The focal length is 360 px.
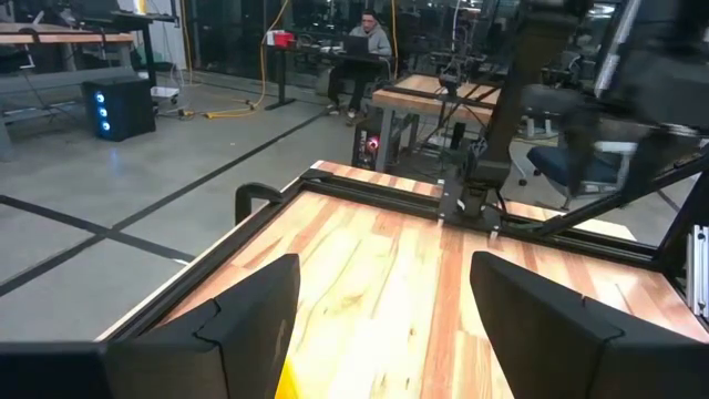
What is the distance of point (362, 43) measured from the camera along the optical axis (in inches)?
147.01

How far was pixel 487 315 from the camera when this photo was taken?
95mm

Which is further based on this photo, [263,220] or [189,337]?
[263,220]

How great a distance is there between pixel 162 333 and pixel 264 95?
17.278 ft

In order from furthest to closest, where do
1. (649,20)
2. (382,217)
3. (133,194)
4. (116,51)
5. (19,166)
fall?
(116,51), (19,166), (133,194), (382,217), (649,20)

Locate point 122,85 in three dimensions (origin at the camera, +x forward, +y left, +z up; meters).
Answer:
(3.150, 2.079, 1.039)

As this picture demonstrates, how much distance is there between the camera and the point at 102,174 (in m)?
2.656

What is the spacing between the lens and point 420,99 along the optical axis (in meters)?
1.931

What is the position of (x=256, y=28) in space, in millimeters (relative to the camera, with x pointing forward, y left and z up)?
(4665, 1313, 2287)

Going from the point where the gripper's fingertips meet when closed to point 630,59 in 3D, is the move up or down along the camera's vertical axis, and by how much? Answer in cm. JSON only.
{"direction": "up", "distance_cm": 13.9}

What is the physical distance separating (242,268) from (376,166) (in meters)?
1.970

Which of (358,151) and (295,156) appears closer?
(358,151)

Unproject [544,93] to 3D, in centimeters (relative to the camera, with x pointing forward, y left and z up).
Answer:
(32.1, -16.9, 9.9)

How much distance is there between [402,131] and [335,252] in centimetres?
225.9

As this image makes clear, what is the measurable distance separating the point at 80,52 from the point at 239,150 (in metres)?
1.771

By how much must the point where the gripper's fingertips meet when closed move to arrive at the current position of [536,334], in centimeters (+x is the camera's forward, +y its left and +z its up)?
(-3.5, -2.8, -0.8)

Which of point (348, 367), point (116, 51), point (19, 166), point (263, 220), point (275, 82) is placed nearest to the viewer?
point (348, 367)

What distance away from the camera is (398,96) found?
6.343ft

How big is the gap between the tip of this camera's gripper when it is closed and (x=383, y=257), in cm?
51.6

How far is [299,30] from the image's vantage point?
4.288 m

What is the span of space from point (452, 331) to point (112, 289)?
1.739 meters

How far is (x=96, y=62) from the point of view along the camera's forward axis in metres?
3.455

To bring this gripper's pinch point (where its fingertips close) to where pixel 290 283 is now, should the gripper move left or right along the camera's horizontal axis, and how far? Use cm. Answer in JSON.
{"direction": "left", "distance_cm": 2.7}

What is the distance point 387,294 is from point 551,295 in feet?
1.569

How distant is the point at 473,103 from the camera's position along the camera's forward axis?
1874 millimetres

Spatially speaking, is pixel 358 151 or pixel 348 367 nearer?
pixel 348 367

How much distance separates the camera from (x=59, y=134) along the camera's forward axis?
3236 mm
